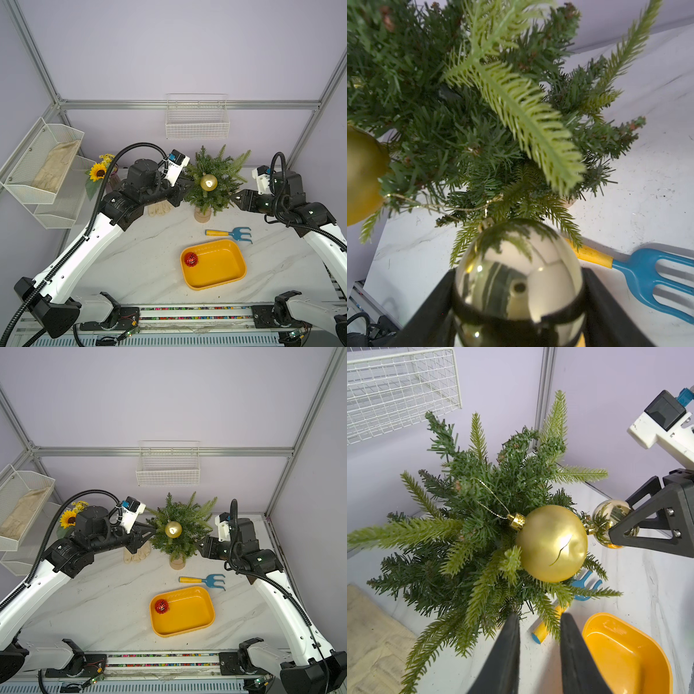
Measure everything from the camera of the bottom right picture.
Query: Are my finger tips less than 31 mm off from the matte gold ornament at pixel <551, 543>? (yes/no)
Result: no
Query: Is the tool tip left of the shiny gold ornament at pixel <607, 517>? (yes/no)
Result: yes
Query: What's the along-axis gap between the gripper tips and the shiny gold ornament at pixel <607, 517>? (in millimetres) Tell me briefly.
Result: About 160 mm.
